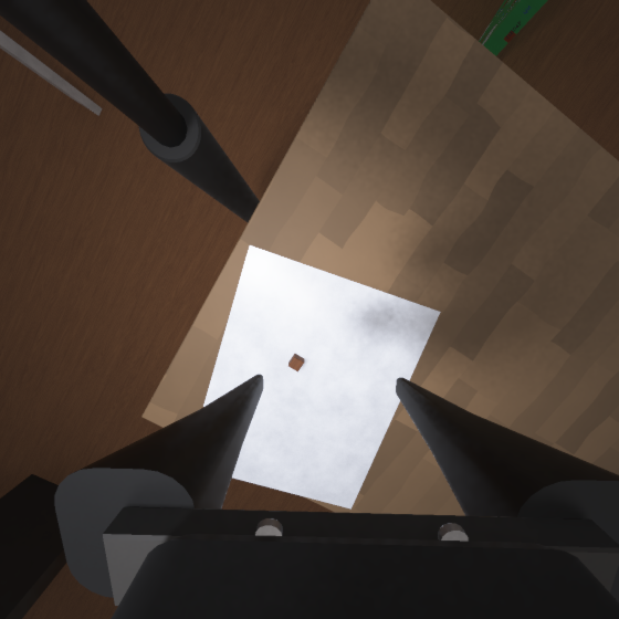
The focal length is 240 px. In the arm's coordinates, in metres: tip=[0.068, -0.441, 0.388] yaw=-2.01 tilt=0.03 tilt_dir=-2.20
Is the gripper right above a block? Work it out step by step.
Block: at (296, 362)
Where the gripper would land: (311, 298)
Gap right in the picture ≈ -0.024 m
Gap up in the picture ≈ -0.111 m
Picture right, in the arm's axes = (cos(yaw), sin(yaw)) = (cos(-2.01), sin(-2.01)) = (-0.425, -0.905)
Picture up, in the arm's axes = (-sin(yaw), cos(yaw)) = (0.905, -0.425)
Move = gap right × picture right + gap up × picture up = -0.024 × (-0.425, -0.905) + (-0.111) × (0.905, -0.425) = (-0.090, 0.069) m
New position = tip + move = (0.068, -0.441) + (-0.090, 0.069) = (-0.022, -0.372) m
Length of the move = √((-0.090)² + 0.069²) = 0.113 m
Lined up (within 0.02 m)? 0.113 ≥ 0.02, so no
